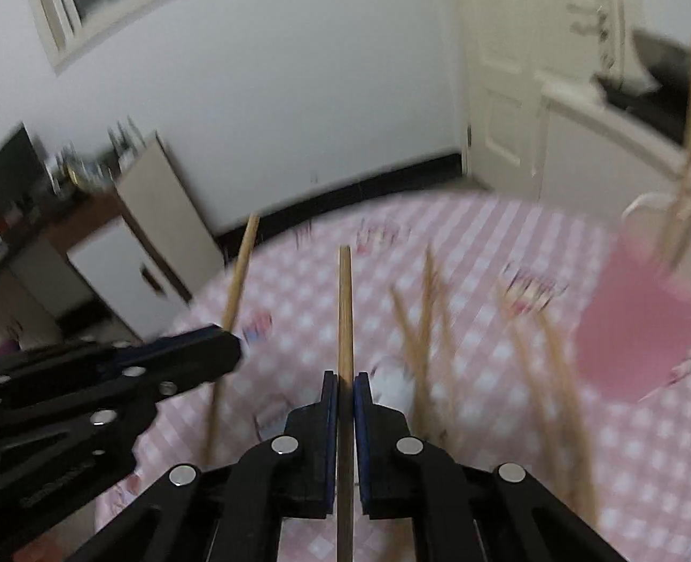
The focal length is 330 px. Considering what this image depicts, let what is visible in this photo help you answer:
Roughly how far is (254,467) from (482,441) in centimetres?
15.3

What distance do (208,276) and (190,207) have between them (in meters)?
0.327

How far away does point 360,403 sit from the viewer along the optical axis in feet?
0.319

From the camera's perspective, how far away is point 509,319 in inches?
8.61

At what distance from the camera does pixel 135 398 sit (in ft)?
0.263

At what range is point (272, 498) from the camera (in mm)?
58

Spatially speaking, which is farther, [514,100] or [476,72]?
[476,72]

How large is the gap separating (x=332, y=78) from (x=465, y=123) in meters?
0.685

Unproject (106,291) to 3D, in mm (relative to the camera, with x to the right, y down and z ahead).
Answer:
(-783, 24, 878)

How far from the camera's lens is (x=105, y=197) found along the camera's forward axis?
703 millimetres

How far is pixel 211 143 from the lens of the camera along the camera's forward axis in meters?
1.284

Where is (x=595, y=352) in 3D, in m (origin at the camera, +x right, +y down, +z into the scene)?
(0.160, 0.043, 0.162)

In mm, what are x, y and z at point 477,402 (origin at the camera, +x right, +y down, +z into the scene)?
(83, 74, 185)

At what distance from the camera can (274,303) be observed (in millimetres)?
282

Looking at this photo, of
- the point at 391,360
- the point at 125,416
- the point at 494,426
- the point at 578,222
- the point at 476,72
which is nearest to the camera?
the point at 125,416

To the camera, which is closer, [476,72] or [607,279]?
[607,279]

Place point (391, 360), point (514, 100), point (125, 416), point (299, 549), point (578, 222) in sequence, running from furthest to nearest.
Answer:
point (514, 100), point (578, 222), point (391, 360), point (299, 549), point (125, 416)

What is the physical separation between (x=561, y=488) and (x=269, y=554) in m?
0.176

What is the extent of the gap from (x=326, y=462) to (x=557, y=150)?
56.2 cm

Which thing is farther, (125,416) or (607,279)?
(607,279)

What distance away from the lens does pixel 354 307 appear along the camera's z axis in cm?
26.0

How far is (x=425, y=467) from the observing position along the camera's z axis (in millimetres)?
67

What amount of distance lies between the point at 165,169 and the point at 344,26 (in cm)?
94.0
